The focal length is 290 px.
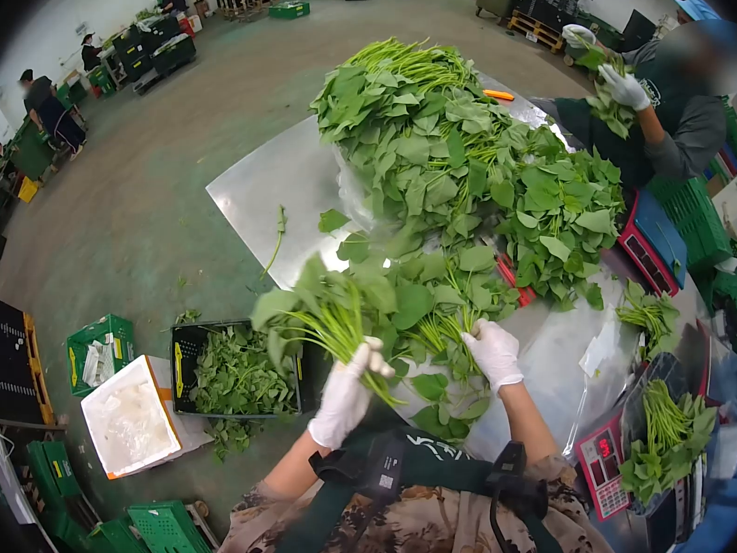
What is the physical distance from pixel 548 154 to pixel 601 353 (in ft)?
1.84

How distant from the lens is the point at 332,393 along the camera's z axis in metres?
0.34

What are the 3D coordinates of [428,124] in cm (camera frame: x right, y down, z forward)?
(10.1, -26.3, 43.7)

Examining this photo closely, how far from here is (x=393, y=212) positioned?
534 mm

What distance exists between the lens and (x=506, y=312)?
510 millimetres

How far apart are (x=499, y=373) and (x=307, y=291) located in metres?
0.31

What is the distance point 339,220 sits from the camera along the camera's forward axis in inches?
23.74

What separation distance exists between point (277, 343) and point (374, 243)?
289mm

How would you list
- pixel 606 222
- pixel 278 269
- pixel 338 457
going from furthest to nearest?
pixel 278 269, pixel 606 222, pixel 338 457

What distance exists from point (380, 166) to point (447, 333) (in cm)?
32.4

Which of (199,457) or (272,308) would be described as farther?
(199,457)

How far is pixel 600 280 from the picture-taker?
1.816ft

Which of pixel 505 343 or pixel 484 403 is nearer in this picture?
pixel 505 343

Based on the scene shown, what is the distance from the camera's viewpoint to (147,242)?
4.585 ft

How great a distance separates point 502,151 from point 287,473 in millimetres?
655

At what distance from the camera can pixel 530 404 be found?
351mm

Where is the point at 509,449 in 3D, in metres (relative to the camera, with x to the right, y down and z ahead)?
(0.140, 0.173, 0.222)

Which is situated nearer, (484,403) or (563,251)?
(563,251)

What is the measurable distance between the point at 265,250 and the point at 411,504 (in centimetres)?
52.8

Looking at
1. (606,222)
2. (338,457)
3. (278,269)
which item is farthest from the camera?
(278,269)

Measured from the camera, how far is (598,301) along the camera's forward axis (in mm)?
537

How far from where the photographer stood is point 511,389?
37.0 centimetres

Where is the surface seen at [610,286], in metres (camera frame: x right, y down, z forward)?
(0.634, 0.025, 0.551)
